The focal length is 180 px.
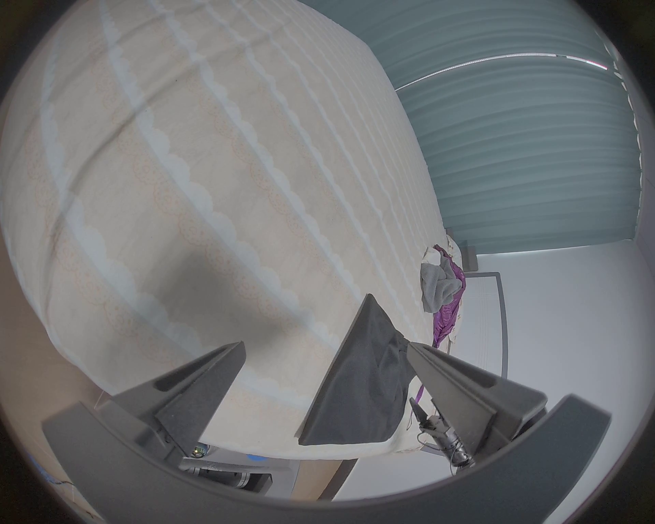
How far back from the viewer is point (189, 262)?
103 mm

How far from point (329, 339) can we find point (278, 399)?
8.7 centimetres

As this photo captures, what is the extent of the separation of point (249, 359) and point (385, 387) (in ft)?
0.844

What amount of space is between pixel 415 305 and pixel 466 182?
4.635 feet

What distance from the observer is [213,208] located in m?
0.116

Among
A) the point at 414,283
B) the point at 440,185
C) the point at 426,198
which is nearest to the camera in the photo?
the point at 414,283

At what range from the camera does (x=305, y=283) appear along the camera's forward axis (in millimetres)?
179

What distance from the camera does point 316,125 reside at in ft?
0.680

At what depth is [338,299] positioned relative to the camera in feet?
0.710

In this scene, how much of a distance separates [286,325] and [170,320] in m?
0.096

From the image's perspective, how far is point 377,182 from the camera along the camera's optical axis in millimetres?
328

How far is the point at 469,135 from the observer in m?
0.910

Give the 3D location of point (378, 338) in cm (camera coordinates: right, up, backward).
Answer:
(8.2, -12.1, -26.1)

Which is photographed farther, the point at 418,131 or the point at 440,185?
the point at 440,185

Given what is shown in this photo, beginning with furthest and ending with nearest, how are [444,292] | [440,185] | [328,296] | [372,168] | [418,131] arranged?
1. [440,185]
2. [418,131]
3. [444,292]
4. [372,168]
5. [328,296]

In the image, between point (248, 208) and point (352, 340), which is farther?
point (352, 340)

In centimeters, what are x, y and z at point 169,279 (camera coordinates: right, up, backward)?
(-10.3, -1.1, -9.2)

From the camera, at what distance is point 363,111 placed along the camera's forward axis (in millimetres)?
328

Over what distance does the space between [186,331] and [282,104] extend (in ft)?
0.822

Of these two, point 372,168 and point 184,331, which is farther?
point 372,168

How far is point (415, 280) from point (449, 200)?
54.92 inches

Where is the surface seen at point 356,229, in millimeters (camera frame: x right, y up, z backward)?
(44, 49, -256)

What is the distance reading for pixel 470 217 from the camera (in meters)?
1.352
